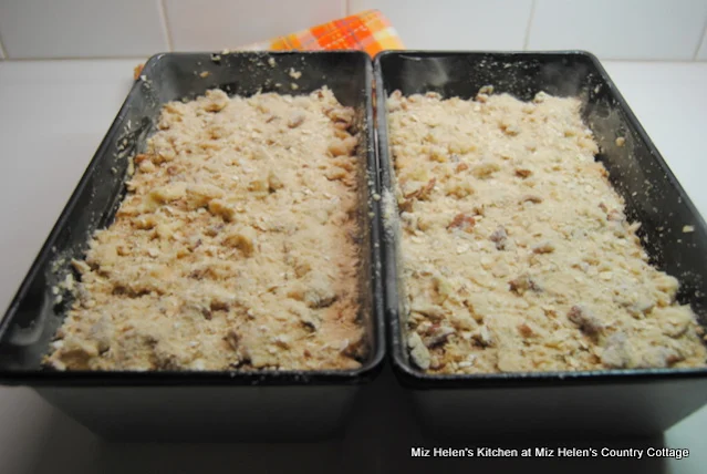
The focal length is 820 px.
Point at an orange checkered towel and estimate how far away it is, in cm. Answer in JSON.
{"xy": [334, 37], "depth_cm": 50.0}
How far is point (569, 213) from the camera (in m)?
0.390
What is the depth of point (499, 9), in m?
0.516
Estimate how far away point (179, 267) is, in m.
0.366
